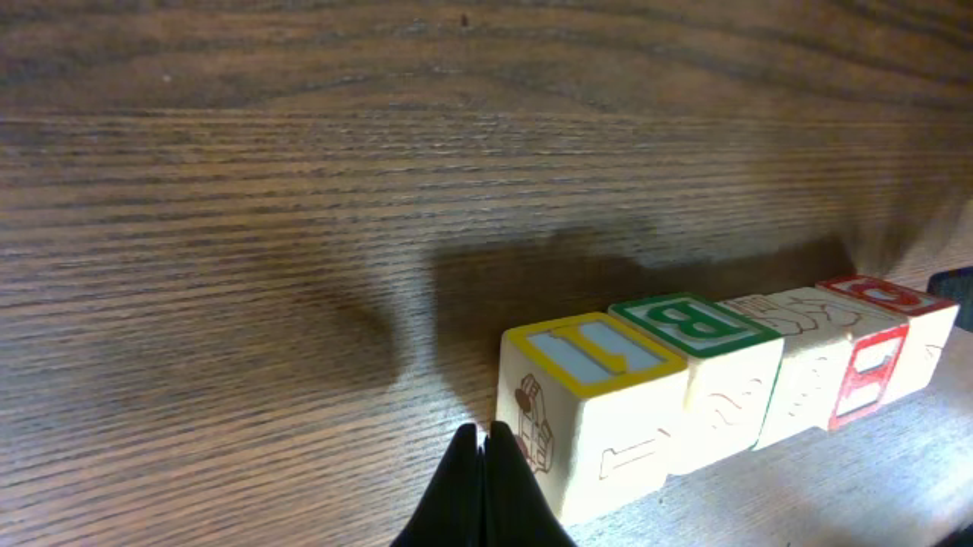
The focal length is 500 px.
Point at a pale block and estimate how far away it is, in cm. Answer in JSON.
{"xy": [593, 380], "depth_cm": 9.4}
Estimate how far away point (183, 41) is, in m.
0.070
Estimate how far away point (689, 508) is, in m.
0.179
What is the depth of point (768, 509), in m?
0.211
